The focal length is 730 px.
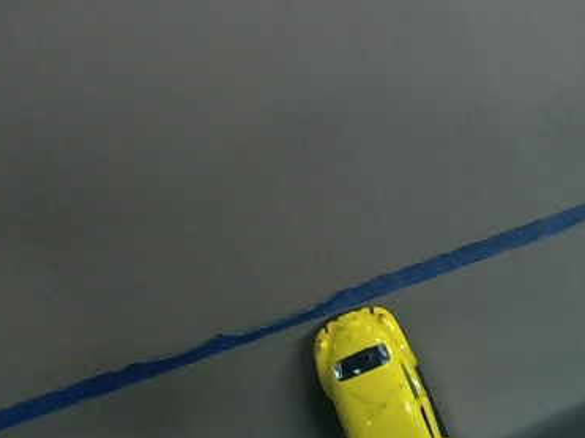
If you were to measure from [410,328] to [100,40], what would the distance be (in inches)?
8.81

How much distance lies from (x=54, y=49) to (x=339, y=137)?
16.0cm

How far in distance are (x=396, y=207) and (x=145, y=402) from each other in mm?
164

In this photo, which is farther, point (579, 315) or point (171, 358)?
point (171, 358)

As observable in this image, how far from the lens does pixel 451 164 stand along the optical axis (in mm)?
371

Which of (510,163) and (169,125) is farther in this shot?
(169,125)

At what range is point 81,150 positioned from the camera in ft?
1.302

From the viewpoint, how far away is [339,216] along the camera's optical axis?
1.242ft

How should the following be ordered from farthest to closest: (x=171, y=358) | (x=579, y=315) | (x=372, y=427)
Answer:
1. (x=171, y=358)
2. (x=579, y=315)
3. (x=372, y=427)

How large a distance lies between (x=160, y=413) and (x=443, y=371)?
0.148 m

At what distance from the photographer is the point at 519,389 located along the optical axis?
366mm

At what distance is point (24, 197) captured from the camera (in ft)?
1.315

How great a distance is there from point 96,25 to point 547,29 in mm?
239

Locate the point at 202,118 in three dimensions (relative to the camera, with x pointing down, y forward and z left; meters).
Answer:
(-0.053, 0.388, 0.047)

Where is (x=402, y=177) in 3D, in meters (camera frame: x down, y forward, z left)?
(-0.022, 0.374, -0.057)

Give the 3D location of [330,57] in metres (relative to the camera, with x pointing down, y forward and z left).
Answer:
(-0.085, 0.379, -0.020)

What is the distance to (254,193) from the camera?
38.5 cm

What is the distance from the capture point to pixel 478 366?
1.211 ft

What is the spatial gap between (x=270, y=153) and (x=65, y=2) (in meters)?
0.138

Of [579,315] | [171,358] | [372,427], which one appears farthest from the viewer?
[171,358]

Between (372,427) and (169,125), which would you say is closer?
(372,427)

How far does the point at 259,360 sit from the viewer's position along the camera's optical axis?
384mm

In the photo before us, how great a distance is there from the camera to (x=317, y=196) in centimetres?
38.0
